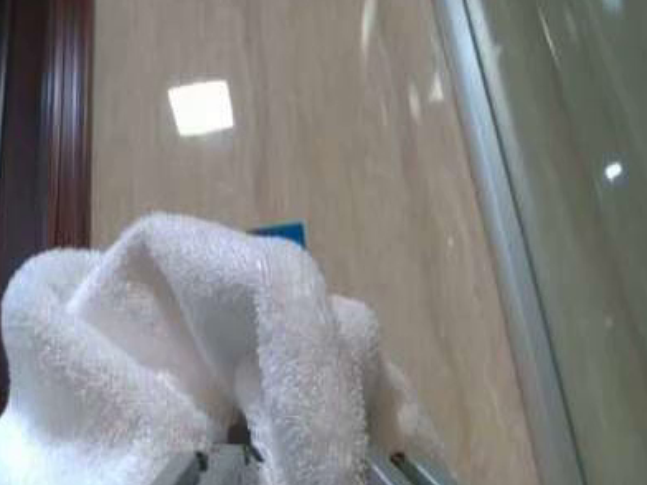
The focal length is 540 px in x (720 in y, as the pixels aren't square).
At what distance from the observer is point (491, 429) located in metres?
0.515

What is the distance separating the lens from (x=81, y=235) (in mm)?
558

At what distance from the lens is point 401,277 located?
56.3 centimetres

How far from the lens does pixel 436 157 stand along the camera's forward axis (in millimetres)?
611

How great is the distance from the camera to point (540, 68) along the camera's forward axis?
25.31 inches

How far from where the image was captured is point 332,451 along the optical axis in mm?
157

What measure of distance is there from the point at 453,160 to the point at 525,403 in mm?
207

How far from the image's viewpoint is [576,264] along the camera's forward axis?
1.858ft

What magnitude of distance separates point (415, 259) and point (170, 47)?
0.348m

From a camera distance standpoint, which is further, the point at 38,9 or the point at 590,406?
the point at 38,9

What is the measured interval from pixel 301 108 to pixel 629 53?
375 millimetres

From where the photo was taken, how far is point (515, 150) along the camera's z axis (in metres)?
0.608

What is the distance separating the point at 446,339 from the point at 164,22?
43.6cm

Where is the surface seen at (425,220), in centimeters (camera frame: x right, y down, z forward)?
(10.6, -1.7, 58.6)

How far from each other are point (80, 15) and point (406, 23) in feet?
1.328

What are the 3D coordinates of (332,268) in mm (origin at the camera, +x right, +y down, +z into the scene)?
(7, 20, 561)

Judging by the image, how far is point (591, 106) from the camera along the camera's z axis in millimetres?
626

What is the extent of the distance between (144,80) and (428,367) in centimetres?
40.8

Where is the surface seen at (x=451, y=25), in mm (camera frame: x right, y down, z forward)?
(148, -192, 656)
